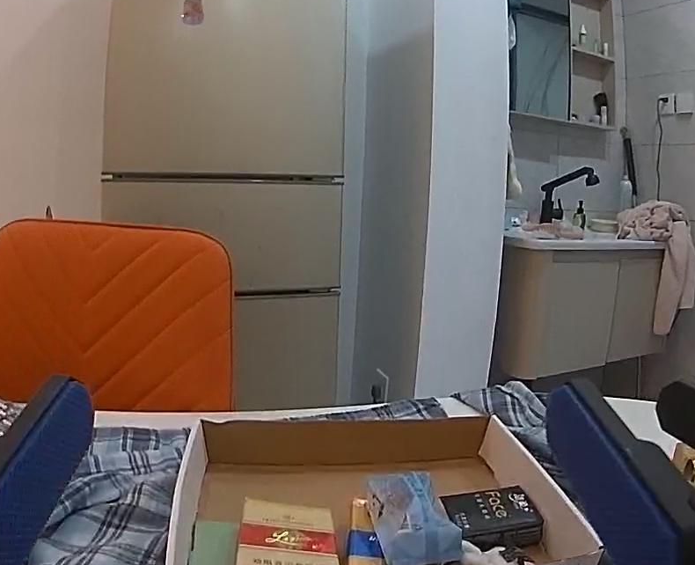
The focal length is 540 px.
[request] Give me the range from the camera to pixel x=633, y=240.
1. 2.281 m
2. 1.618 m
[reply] 2
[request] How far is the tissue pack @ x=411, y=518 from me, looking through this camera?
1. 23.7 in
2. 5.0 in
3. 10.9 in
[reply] 3
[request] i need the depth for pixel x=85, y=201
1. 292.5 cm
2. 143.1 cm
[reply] 2
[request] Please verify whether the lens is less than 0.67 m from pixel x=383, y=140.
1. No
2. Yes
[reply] 1
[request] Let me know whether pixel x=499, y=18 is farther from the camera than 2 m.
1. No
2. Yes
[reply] 1
